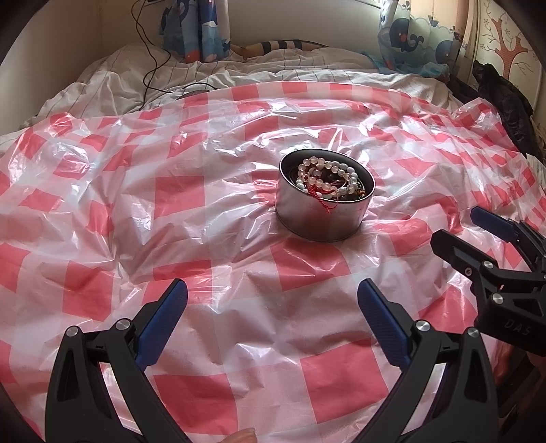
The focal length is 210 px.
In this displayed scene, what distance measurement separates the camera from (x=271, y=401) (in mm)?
105

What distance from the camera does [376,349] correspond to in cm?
12.6

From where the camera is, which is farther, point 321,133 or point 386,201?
point 321,133

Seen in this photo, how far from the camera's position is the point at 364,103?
0.401 m

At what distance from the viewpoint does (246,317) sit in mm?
140

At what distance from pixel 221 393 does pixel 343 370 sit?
0.087 metres

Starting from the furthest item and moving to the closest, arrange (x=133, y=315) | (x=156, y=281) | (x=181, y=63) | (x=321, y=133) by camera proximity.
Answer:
(x=181, y=63)
(x=321, y=133)
(x=156, y=281)
(x=133, y=315)

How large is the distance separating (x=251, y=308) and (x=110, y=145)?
0.392 meters

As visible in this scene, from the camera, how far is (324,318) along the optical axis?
0.143 meters

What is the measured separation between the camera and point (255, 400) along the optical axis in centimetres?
10.5

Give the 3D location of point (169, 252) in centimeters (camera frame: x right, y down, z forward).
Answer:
(-9.1, 2.7, 17.3)

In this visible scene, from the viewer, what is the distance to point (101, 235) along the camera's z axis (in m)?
0.175

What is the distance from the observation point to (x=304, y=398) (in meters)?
0.106

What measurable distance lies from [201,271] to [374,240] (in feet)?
0.513

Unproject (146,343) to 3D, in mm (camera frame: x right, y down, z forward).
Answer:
(-48, 47, 61)

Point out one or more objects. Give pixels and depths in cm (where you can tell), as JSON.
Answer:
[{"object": "round silver tin", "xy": [321, 218], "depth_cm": 17.9}, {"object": "red-and-white checked plastic sheet", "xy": [171, 191], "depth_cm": 21.1}, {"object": "dark garment", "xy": [505, 99]}]

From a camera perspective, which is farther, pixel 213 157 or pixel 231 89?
pixel 231 89

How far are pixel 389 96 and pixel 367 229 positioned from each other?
45.7 cm
